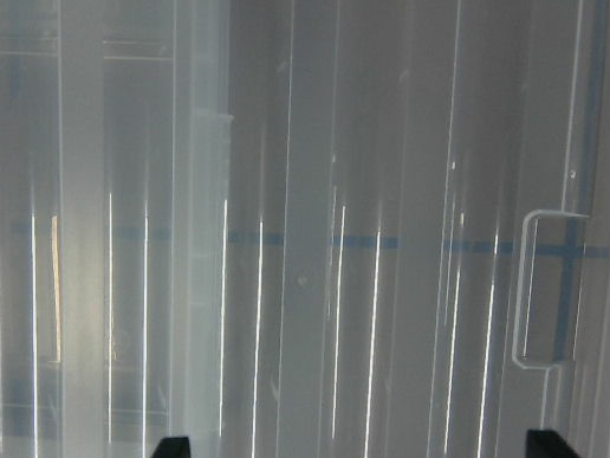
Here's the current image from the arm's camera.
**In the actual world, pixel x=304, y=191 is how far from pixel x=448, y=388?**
The distance is about 22.0 cm.

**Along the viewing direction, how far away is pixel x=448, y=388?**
48.8 cm from the camera.

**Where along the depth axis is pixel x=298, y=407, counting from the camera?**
It's about 49.3 cm away.

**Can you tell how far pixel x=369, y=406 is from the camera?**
About 49.1 cm.

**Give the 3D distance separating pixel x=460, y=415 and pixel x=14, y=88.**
My estimate is 48.2 cm.

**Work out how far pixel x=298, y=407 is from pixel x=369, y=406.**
approx 6.4 cm

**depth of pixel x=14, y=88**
Somewhere near 46.8 cm.

